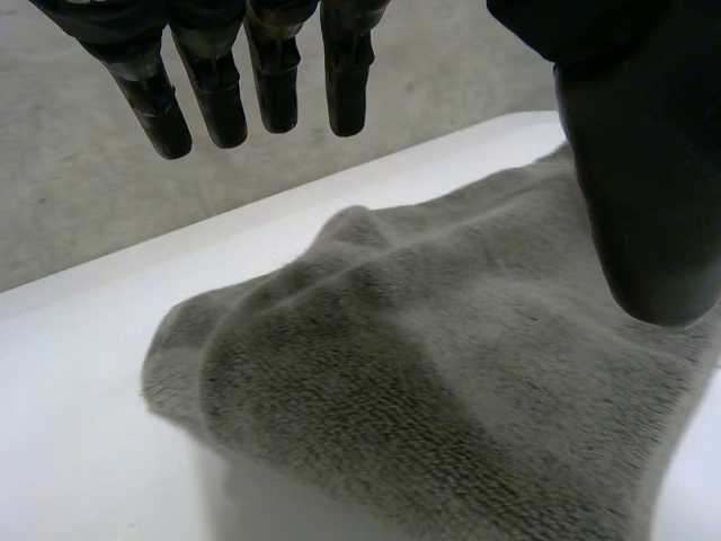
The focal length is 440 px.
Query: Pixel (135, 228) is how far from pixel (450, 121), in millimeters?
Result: 607 mm
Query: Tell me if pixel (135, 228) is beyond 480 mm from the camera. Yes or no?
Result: yes
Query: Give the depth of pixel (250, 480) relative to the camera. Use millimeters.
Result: 200 mm
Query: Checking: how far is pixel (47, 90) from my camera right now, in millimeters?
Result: 574 mm
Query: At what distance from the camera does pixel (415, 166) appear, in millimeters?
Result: 691 mm
